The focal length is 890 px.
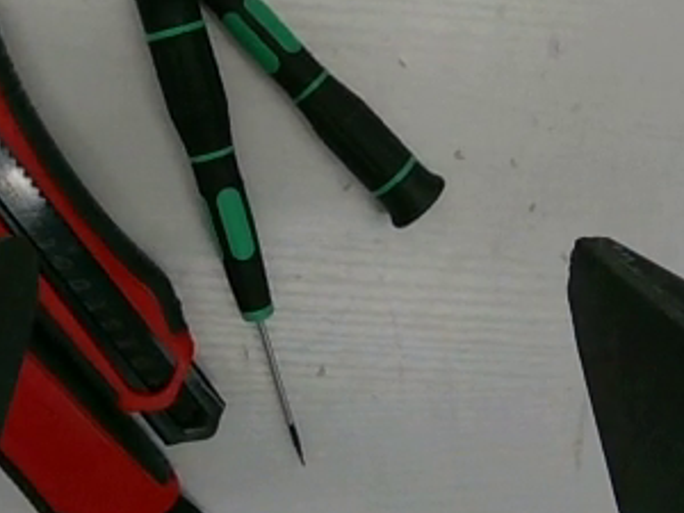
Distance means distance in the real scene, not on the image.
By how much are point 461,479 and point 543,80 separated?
12.7 cm

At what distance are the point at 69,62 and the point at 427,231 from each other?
11.4cm

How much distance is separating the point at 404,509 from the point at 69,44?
172mm

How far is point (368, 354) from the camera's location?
0.273 m

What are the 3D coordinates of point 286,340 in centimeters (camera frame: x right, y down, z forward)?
(-1.6, 2.4, 26.6)

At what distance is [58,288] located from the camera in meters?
0.232

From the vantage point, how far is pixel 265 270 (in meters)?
0.260

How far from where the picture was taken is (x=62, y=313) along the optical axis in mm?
233

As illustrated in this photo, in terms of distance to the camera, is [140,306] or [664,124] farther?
[664,124]

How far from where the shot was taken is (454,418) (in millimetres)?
284

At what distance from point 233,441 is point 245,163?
0.082 metres

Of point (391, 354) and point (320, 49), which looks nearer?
point (320, 49)

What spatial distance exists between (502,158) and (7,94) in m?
0.144

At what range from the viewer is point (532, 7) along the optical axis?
0.870 feet

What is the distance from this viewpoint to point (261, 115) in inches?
9.87

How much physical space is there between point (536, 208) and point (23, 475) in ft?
0.544

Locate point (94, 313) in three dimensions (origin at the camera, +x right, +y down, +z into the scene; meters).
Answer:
(-0.065, 0.015, 0.236)

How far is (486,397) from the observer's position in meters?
0.286

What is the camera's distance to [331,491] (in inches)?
10.96

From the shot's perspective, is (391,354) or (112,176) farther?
(391,354)

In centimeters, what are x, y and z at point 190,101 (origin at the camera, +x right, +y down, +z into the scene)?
(-4.0, -4.1, 23.3)
